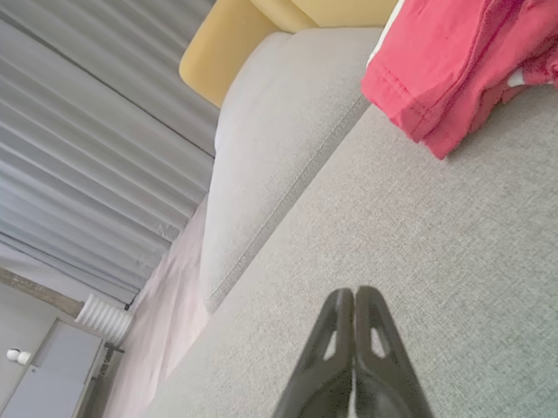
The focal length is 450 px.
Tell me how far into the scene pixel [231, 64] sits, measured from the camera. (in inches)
Somewhere near 115.9 inches.
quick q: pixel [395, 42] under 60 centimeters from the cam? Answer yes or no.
Yes
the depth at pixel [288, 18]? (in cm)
It's roughly 180.2 centimeters from the lens.
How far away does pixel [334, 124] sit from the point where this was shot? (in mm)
Maybe 655 millimeters.
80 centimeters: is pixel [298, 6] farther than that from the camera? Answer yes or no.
Yes
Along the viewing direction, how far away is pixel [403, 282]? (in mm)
218 millimeters or so.
